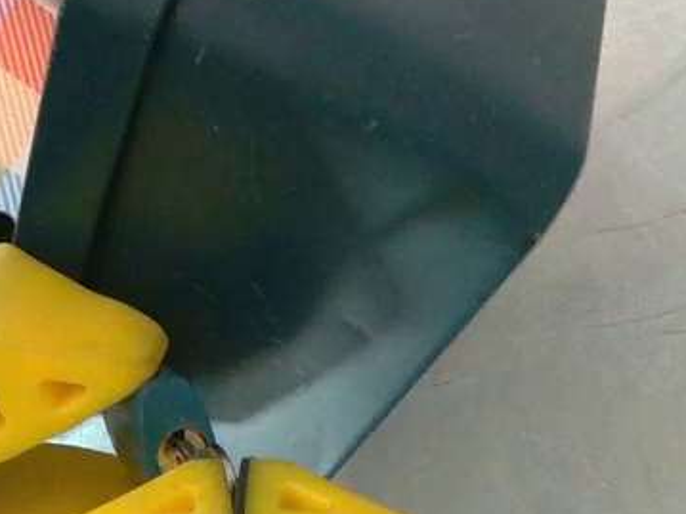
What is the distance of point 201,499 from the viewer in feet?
0.26

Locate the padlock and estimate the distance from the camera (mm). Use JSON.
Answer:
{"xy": [144, 417], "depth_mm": 110}

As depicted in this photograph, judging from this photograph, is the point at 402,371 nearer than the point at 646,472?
Yes

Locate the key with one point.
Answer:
(224, 463)

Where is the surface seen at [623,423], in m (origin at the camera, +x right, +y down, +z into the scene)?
(0.067, 0.040, 0.195)

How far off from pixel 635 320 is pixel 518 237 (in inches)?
4.88

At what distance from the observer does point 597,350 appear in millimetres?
212

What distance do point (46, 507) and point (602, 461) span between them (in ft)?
0.44

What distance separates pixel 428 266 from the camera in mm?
104

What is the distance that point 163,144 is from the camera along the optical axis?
10.5 centimetres

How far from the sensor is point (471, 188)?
9.7 centimetres

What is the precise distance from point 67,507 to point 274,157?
6.3 cm

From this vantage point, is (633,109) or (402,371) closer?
(402,371)

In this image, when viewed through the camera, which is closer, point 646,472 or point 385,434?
point 646,472

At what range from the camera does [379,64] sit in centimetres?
9.6

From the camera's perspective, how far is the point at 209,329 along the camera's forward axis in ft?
0.41

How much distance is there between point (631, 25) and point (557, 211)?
0.20 metres

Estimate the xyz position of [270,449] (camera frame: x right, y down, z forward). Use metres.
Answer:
(-0.013, 0.034, 0.135)

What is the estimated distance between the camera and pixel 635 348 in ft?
0.67
